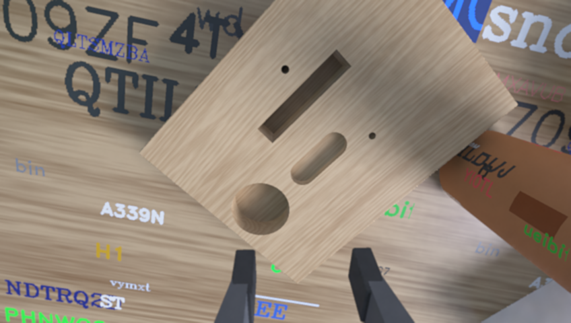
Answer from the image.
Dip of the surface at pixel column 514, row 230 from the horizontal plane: 90°
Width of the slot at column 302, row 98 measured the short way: 12 millimeters
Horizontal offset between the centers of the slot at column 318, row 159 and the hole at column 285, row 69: 54 millimeters
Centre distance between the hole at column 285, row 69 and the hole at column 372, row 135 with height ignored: 62 millimeters
